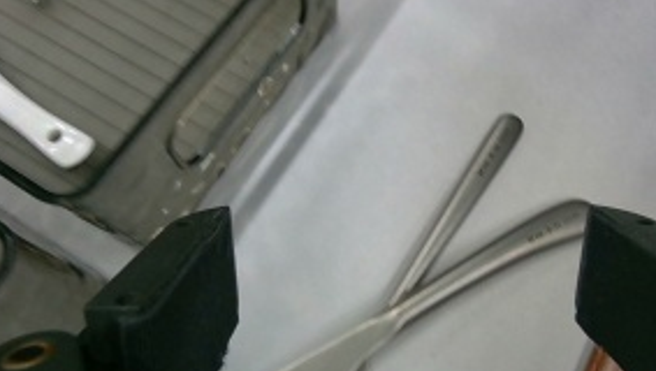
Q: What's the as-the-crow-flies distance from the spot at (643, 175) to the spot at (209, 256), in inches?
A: Looks like 8.7 inches.
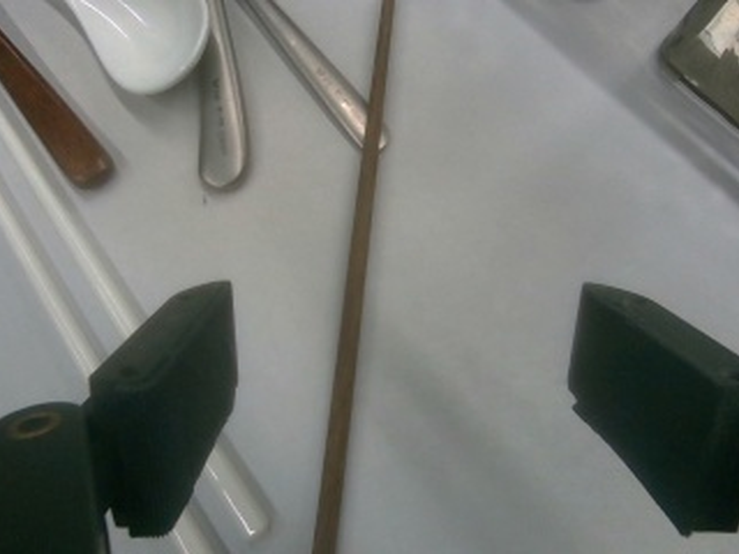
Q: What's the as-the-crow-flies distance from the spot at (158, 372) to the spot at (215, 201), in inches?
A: Looks like 4.7 inches.
